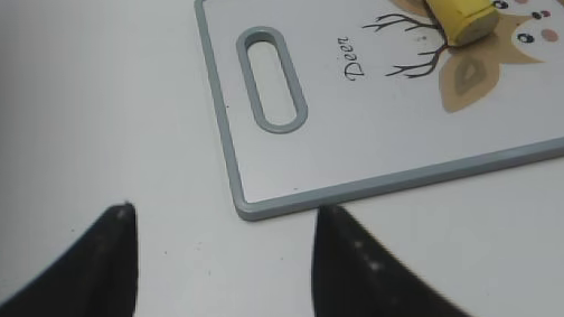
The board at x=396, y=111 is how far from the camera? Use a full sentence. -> The distance between the lens and the board at x=396, y=111 is 39 cm.
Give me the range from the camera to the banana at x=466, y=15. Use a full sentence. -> From where the picture was taken, the banana at x=466, y=15 is about 40 cm away.
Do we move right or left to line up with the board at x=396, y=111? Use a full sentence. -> Relative to the gripper, the board at x=396, y=111 is on the right.
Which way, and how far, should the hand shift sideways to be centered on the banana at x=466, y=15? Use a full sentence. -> To be in line with the banana at x=466, y=15, the fingertips should slide 18 cm right.
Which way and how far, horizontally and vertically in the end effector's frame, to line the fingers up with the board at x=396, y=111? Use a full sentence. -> It's 13 cm right and 7 cm down in the gripper's frame.
